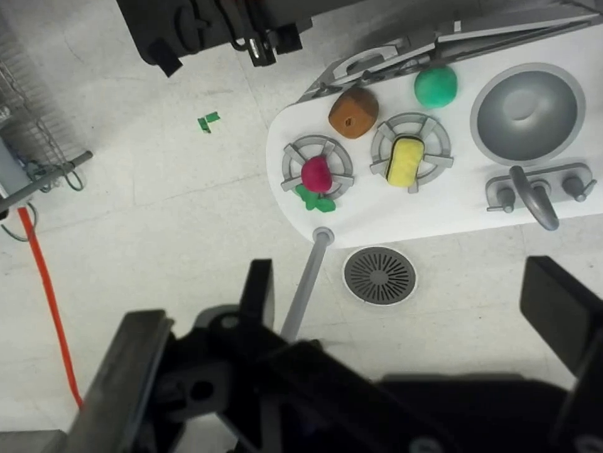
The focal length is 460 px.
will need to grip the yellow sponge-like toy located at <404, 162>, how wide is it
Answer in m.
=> Roughly 0.051 m.
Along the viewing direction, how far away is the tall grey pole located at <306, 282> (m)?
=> Maybe 0.836 m.
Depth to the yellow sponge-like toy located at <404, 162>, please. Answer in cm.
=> 75.8 cm.
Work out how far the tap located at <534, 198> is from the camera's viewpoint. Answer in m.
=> Close to 0.620 m.
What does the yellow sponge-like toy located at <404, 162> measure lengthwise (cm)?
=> Somewhere around 8.3 cm.
